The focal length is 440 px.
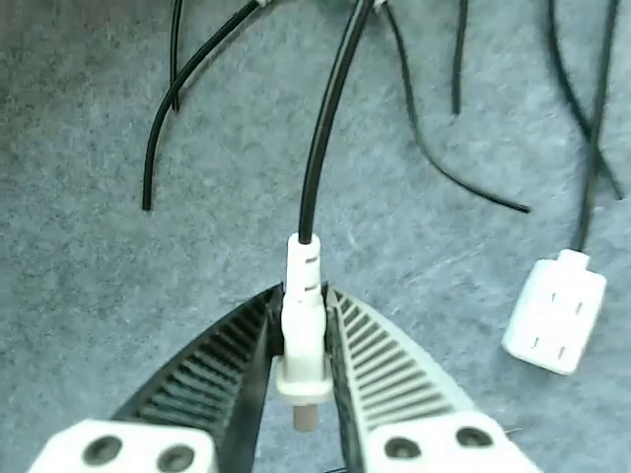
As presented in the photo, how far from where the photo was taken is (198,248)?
0.810 feet

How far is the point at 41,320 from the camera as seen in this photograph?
25.9 cm

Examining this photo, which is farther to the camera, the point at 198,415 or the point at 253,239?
the point at 253,239

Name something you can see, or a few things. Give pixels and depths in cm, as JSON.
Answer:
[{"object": "white plug", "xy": [301, 340], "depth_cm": 11.7}]

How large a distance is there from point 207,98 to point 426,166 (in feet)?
0.404

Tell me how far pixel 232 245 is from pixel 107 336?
0.294ft

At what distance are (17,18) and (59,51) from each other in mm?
34

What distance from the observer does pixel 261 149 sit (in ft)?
0.789

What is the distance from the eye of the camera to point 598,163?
8.64 inches

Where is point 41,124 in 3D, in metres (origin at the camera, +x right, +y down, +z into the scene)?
(-0.156, -0.064, 0.255)

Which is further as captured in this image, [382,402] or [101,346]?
[101,346]

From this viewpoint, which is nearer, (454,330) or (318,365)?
(318,365)

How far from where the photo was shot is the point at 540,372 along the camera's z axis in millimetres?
228

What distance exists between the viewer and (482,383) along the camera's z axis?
0.232 metres

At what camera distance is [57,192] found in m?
0.255

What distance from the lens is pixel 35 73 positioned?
0.254 m

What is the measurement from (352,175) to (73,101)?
0.535 ft

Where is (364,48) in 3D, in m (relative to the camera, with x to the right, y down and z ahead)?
(0.025, -0.097, 0.232)
